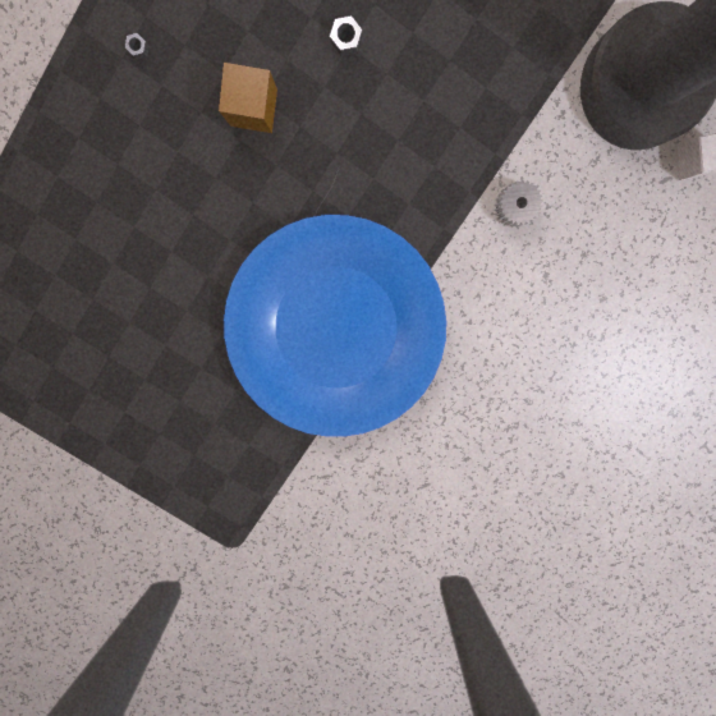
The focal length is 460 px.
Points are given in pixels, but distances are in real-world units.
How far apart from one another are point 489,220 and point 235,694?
0.460 meters

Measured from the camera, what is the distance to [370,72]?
0.333 m

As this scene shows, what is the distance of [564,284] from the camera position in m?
0.359

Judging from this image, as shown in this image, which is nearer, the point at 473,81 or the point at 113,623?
the point at 473,81

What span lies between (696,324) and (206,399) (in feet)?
1.283

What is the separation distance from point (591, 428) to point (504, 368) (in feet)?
0.291

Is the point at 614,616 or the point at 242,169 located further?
the point at 614,616

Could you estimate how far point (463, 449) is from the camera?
379 millimetres

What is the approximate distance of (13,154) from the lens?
1.118ft

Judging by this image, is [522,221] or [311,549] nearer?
[522,221]

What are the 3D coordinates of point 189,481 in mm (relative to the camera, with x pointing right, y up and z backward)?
(-138, -102, -382)

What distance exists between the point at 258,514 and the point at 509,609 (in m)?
0.232

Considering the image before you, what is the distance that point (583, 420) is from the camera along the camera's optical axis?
14.80 inches

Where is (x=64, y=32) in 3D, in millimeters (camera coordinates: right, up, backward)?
(-208, 231, -329)

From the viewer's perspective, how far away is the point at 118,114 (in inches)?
13.26

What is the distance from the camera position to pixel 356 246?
1.121 feet

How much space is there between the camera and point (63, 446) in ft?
1.235
